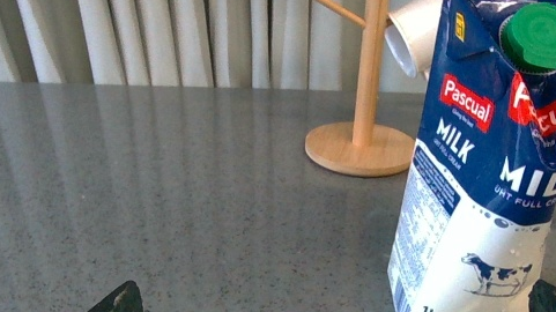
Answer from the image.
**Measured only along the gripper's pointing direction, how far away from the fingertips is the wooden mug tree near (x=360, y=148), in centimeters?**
38.0 cm.

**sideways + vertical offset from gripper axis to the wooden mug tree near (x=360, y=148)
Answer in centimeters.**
Shift 7.2 cm right and 14.2 cm down.

